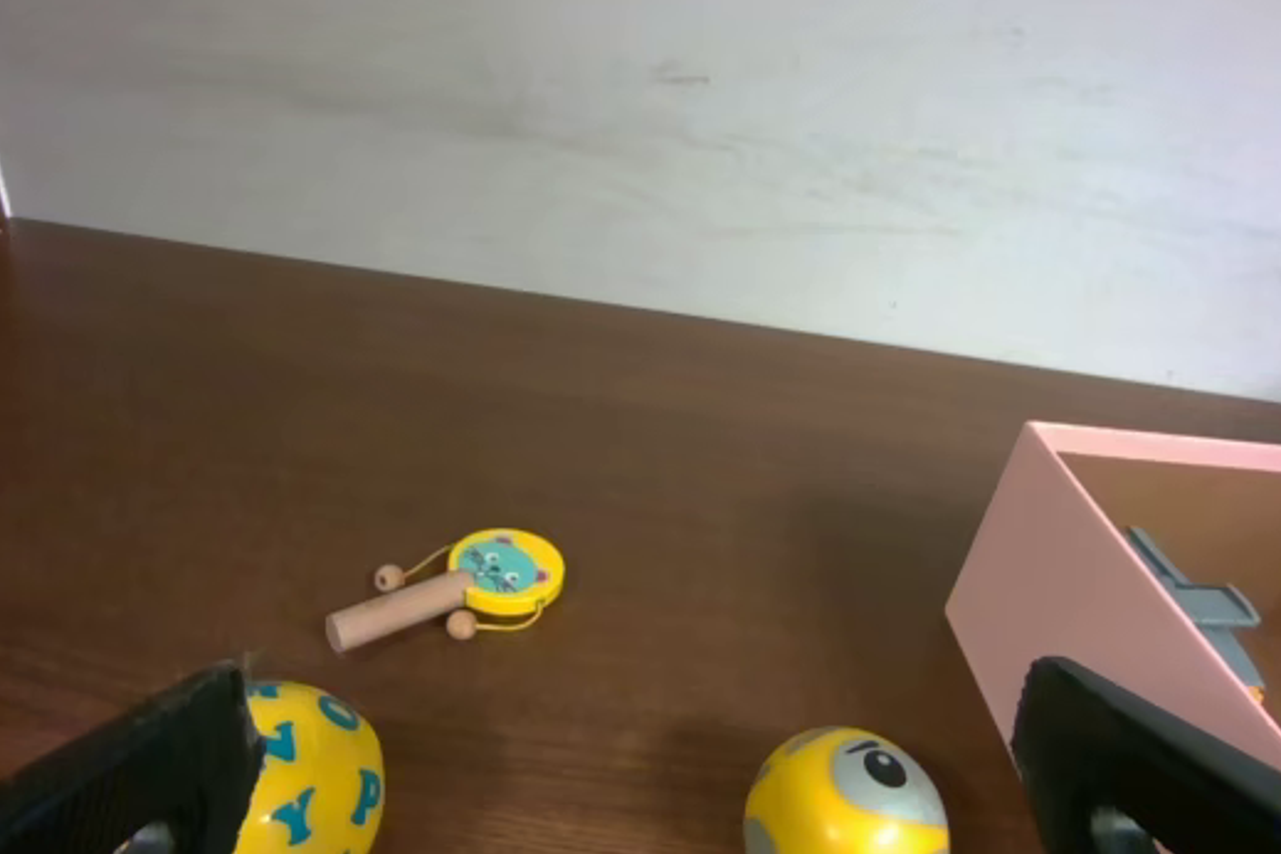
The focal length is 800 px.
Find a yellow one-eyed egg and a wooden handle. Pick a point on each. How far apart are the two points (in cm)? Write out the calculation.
Yellow one-eyed egg: pixel (842, 803), depth ≈ 21.6 cm
Wooden handle: pixel (391, 613), depth ≈ 30.7 cm
Gap in the image plane ≈ 15.4 cm
Depth gap = 30.7 − 21.6 = 9.1 cm
Straight-line distance = √(gap in the image plane² + depth gap²) = √(15.4² + 9.1²) = 17.9 cm
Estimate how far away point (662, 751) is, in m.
0.287
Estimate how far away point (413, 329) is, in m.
0.549
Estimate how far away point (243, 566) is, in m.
0.340
